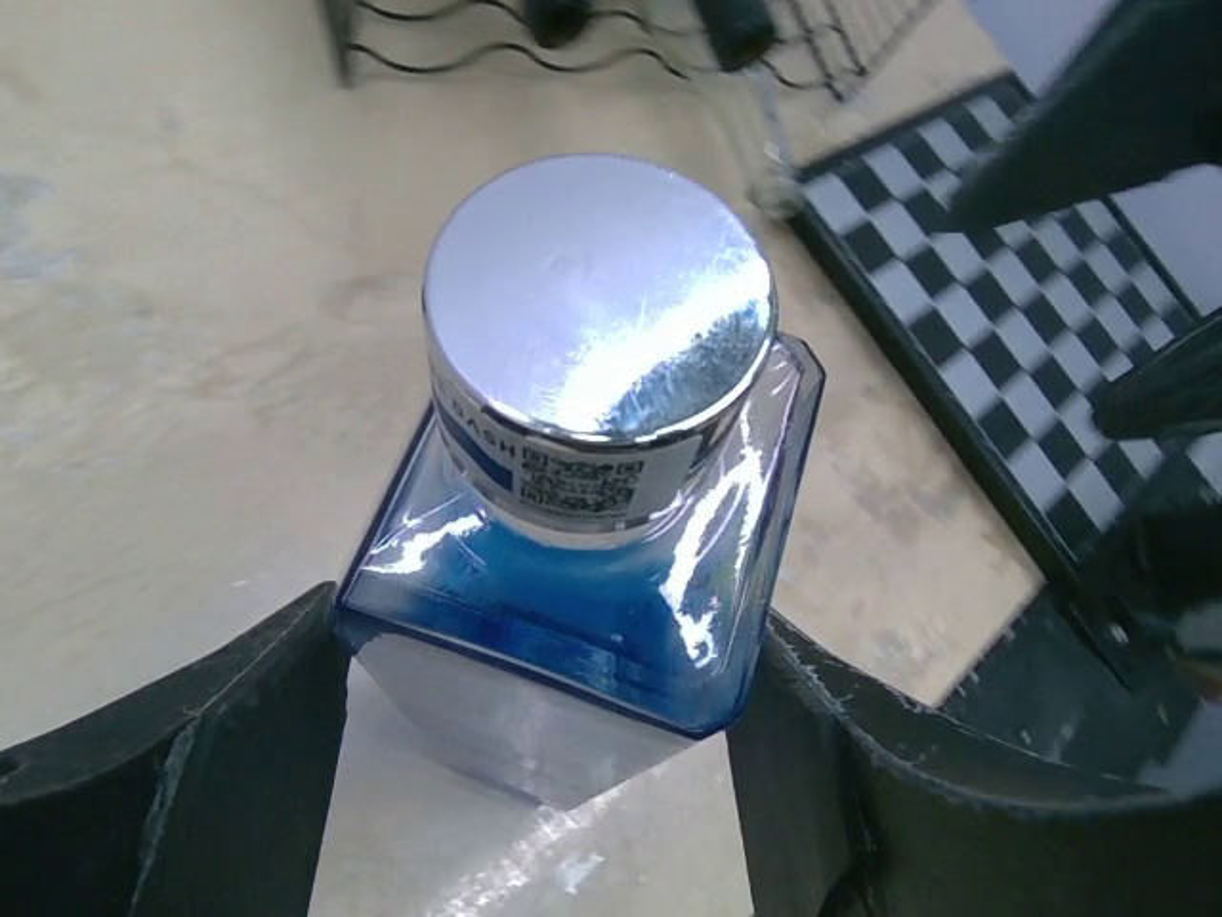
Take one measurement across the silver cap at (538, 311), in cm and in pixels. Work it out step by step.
True size ≈ 3.3 cm
Endpoints: (432, 250), (730, 421)
Size in the image = √((730 − 432)² + (421 − 250)²) = 344 px
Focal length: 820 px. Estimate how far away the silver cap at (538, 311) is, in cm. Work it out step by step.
Depth = focal length × true size ÷ size in the image = 820 × 3.3 ÷ 344 = 7.9 cm
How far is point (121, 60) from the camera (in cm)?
39.9
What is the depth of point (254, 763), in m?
0.097
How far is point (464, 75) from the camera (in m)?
0.477
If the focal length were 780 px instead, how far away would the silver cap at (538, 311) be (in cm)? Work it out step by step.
Depth = focal length × true size ÷ size in the image = 780 × 3.3 ÷ 344 = 7.5 cm
